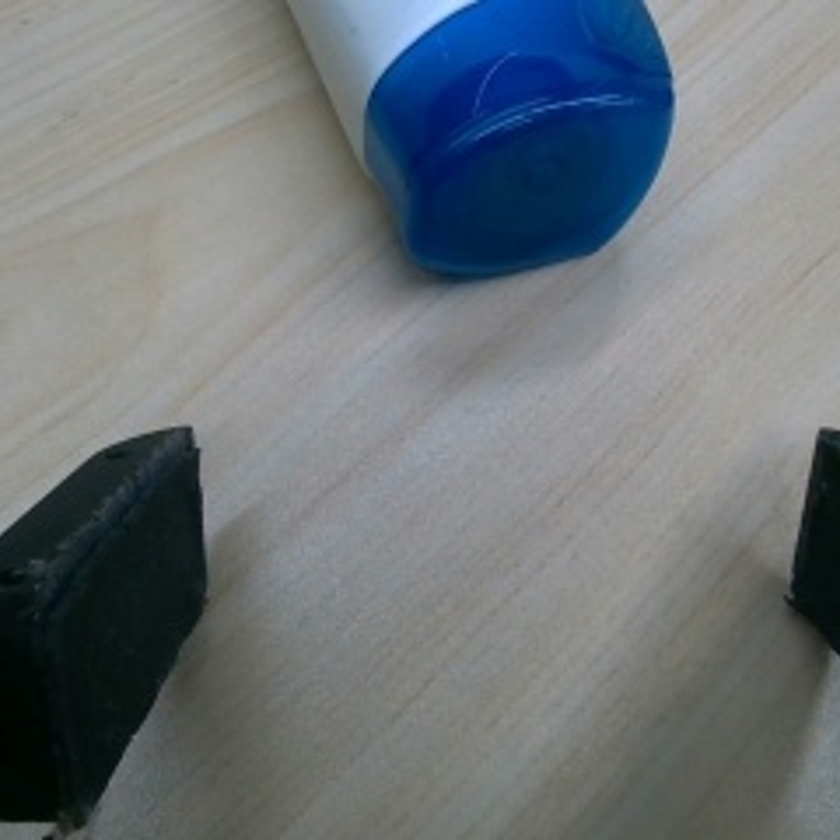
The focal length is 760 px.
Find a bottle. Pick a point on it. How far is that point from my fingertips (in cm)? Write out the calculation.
Where the fingertips would meet: at (498, 470), depth ≈ 11.4 cm
Bottle: at (502, 99), depth ≈ 10.2 cm
Forward = object depth − fingertip depth = 10.2 − 11.4 = -1.2 cm
Right of the fingertips ≈ 0.0 cm
Down from the fingertips ≈ -5.1 cm
Straight-line distance = √(forward² + right² + down²) = √((-1.2)² + 0.0² + (-5.1)²) = 5.2 cm
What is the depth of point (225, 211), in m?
0.137
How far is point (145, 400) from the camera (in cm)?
11.9
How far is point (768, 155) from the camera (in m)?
0.143
